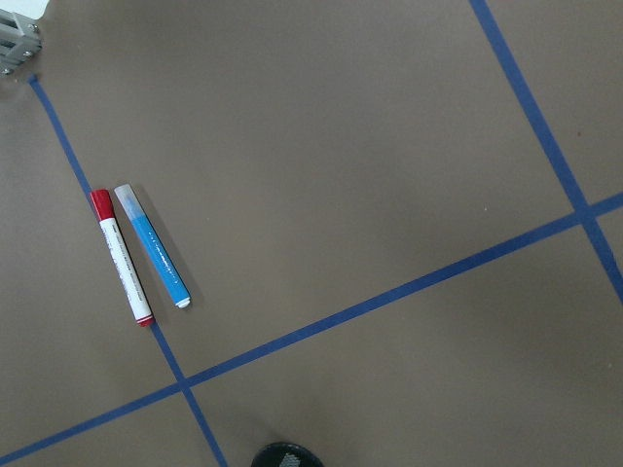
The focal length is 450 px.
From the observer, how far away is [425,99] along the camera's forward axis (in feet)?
1.125

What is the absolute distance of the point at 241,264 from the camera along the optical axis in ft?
1.330

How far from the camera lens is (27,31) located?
42.6 cm

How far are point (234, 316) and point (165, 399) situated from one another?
0.121 metres

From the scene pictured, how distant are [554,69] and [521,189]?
8.6 centimetres

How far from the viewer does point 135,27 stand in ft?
1.328

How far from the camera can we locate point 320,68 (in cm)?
36.3

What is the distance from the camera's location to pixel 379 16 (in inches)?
13.59

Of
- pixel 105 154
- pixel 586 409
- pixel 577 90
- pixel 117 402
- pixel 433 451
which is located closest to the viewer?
pixel 577 90

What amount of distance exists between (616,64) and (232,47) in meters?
0.290

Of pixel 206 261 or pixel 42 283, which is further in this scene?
pixel 42 283

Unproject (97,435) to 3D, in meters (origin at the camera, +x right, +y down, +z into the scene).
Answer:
(-0.230, 0.219, 0.481)

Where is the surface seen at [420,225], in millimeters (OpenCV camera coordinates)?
(86, -5, 356)

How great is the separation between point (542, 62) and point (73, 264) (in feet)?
1.504

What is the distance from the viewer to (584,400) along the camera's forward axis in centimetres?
33.8

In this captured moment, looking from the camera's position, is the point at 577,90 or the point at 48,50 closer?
the point at 577,90

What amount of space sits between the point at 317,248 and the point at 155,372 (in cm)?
21.5

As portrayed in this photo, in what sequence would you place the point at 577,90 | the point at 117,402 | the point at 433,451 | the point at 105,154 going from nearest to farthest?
the point at 577,90 → the point at 433,451 → the point at 105,154 → the point at 117,402

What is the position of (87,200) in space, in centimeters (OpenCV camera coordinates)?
(-22.3, -3.1, 44.5)

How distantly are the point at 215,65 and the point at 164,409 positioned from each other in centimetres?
33.4

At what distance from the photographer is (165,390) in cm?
44.7

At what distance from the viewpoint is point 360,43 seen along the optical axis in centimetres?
35.2
